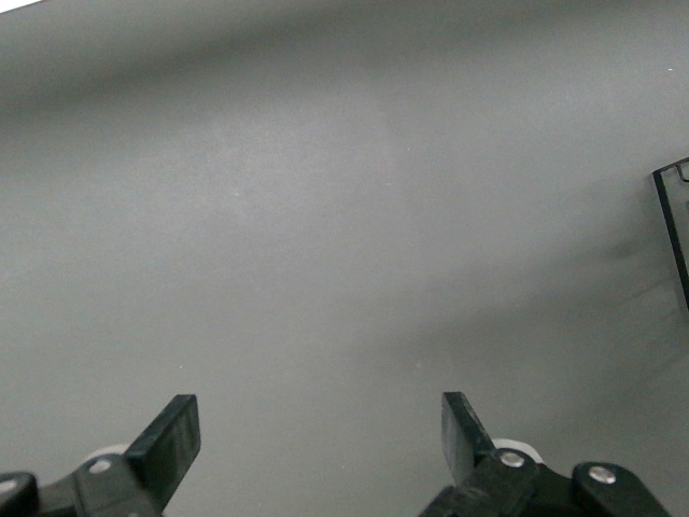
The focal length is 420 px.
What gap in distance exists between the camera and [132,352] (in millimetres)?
573

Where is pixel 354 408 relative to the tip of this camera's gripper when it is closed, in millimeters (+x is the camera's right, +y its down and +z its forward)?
(20, 141, 418)

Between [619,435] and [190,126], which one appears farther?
[619,435]

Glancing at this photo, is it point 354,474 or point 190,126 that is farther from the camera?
point 354,474

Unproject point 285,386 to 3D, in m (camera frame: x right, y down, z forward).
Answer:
(-0.086, 0.171, 0.579)

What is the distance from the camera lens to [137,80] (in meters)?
0.532

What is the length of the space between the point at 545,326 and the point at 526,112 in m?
0.286

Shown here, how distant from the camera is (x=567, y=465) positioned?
1.931ft

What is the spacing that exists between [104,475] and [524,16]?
0.623 meters

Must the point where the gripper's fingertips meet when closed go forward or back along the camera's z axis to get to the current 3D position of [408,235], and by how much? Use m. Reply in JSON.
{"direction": "forward", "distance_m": 0.390}

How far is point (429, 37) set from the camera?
525mm

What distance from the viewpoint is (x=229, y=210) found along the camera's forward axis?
21.69 inches

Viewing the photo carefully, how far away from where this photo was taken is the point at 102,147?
541 millimetres

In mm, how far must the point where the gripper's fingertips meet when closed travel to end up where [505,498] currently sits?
86

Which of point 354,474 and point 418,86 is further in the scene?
point 354,474

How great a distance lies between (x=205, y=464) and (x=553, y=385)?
1.659ft

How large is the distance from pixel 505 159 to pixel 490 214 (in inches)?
2.89

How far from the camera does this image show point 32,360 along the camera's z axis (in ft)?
1.881

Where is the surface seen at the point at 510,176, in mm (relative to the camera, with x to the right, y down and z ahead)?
(214, -114, 545)

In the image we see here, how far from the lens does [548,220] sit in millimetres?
552

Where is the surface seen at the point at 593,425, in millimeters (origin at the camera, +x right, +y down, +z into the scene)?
(347, 230, 584)

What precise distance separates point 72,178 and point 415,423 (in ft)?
1.870

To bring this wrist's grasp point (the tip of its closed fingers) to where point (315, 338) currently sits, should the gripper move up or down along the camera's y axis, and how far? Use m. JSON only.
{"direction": "down", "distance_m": 0.041}

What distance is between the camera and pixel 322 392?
58.0cm

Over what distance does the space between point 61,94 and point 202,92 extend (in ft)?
0.599
